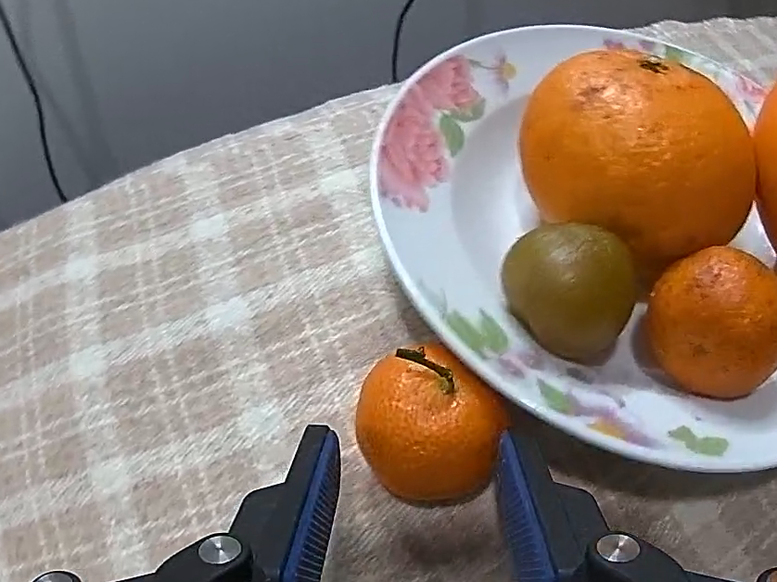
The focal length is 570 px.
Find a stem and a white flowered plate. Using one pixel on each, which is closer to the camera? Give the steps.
Stem: pixel (446, 379), depth ≈ 12.3 cm
White flowered plate: pixel (431, 144), depth ≈ 17.4 cm
Comparison: 12.3 < 17.4
Closer: stem
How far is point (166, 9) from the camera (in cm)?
29.2
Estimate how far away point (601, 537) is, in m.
0.08
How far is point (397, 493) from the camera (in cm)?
12.6
